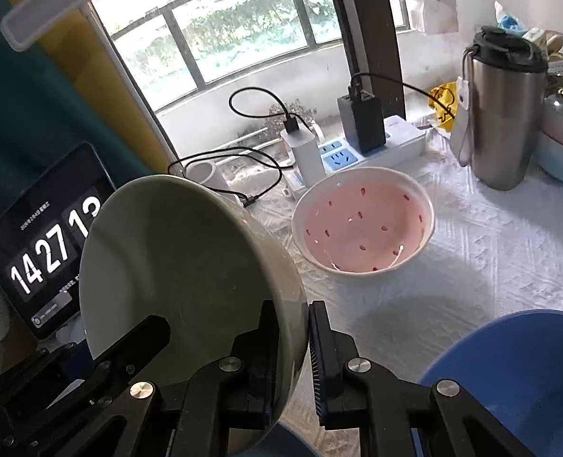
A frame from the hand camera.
Question: I want to know how far the white tablecloth located at x=507, y=264 is from the camera.
Answer: 0.206 metres

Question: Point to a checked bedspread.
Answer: This image doesn't seem to have a checked bedspread in it.

Question: So how much further back is point x=279, y=164 than point x=515, y=85, then?
Answer: 0.202 metres

Question: How much distance separates the camera from the steel flask?
Answer: 0.189 metres

